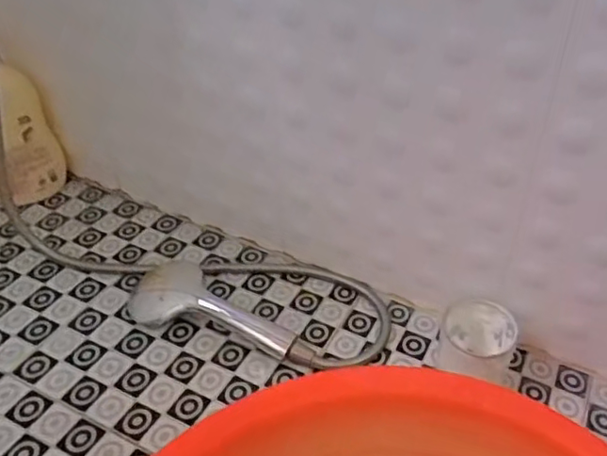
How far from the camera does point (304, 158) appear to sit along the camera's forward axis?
2.065 ft

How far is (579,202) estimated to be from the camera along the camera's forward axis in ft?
1.602

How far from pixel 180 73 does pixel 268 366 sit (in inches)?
13.50

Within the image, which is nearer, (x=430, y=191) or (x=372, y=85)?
(x=372, y=85)

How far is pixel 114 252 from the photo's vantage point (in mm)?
792

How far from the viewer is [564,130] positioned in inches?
17.91

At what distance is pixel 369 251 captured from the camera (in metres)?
0.670

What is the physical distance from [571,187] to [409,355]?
0.271 m

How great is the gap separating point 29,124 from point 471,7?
62.0 centimetres

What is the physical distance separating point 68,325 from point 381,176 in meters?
0.411

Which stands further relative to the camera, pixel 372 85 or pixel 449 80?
pixel 372 85

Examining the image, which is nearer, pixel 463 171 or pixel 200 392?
pixel 463 171

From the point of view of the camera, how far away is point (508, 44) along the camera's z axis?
0.427 metres

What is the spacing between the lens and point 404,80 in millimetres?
497

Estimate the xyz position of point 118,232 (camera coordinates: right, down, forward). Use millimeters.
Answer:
(-250, 4, 815)

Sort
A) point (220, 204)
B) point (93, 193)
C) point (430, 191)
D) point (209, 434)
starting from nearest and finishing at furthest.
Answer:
point (209, 434) → point (430, 191) → point (220, 204) → point (93, 193)

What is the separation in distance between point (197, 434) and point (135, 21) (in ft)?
1.409

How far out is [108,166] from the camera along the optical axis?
0.817 metres

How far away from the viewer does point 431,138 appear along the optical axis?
528 mm

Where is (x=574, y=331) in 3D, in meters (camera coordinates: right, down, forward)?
(0.294, 0.112, 0.573)

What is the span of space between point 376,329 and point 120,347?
29.6 centimetres

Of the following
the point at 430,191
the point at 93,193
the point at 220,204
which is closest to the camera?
the point at 430,191

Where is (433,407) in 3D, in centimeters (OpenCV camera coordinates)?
(11.2, 15.2, 46.9)
